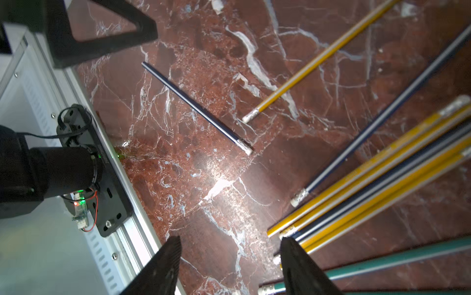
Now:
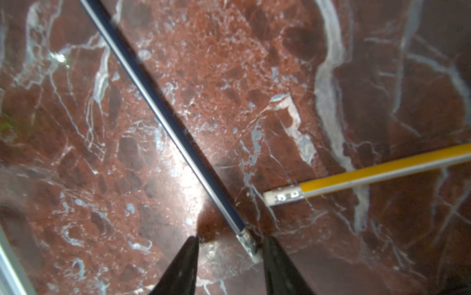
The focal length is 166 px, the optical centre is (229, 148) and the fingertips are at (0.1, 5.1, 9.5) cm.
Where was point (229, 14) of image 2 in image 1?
[207, 56]
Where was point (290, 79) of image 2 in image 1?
[237, 66]
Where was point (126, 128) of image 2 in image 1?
[180, 118]
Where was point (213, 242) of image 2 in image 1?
[229, 156]
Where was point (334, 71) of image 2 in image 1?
[253, 55]
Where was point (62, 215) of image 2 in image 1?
[160, 173]
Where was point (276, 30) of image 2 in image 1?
[226, 52]
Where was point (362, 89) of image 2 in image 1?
[267, 55]
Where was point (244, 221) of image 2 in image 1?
[239, 137]
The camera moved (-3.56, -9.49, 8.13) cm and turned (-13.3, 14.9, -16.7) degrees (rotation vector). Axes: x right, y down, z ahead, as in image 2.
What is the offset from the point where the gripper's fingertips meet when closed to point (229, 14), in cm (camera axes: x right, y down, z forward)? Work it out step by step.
Match in image 1: (207, 56)
Lens distortion: small, but non-square pixels can throw off triangulation
Estimated depth ≈ 7.9 cm
Right of the camera ≈ 0.0 cm
Down from the camera ≈ -5.9 cm
From the fingertips = (right, down, depth) − fingertips = (0.0, -5.9, 7.9) − (0.1, 5.1, 9.5) = (-0.1, -11.0, -1.6) cm
Between the fingers? no
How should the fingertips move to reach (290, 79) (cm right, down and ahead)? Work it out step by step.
Match in image 1: (237, 66)
Lens distortion: small, but non-square pixels can throw off triangulation
Estimated depth ≈ 8.1 cm
Right of the camera ≈ 3.0 cm
Down from the camera ≈ -3.1 cm
From the fingertips = (right, down, depth) − fingertips = (3.0, -3.1, 8.1) − (0.1, 5.1, 9.5) = (2.9, -8.2, -1.4) cm
Between the fingers? no
